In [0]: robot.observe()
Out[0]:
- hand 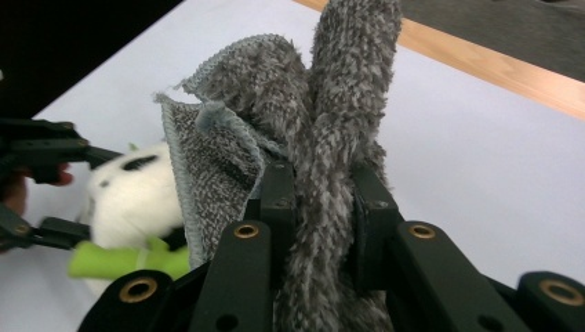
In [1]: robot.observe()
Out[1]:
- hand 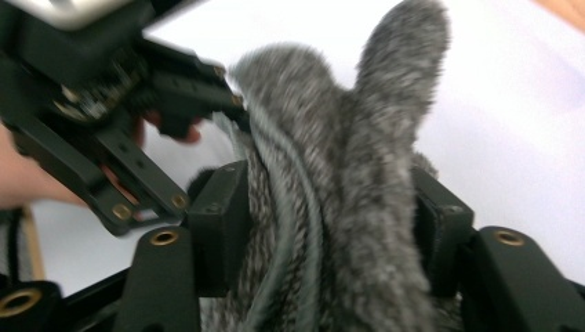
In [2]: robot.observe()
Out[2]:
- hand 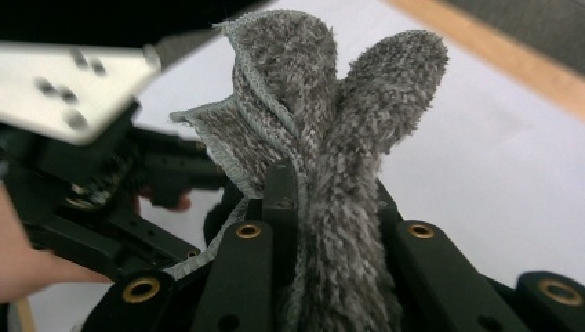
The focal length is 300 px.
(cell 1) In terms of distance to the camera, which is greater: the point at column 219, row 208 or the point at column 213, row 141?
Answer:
The point at column 213, row 141
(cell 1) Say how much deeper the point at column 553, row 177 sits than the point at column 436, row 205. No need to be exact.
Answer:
About 15 centimeters
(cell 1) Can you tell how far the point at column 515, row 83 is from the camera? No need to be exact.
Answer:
About 25 centimeters
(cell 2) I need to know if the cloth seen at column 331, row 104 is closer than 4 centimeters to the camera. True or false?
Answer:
False
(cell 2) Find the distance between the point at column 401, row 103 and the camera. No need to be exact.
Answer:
About 9 centimeters
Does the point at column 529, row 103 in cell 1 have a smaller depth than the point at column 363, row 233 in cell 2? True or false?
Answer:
False
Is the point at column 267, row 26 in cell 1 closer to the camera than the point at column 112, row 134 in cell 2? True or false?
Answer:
False
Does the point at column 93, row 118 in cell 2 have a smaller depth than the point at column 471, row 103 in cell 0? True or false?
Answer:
True
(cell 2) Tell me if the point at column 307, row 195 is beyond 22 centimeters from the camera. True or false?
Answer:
False
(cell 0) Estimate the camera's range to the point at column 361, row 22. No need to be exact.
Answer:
About 10 centimeters
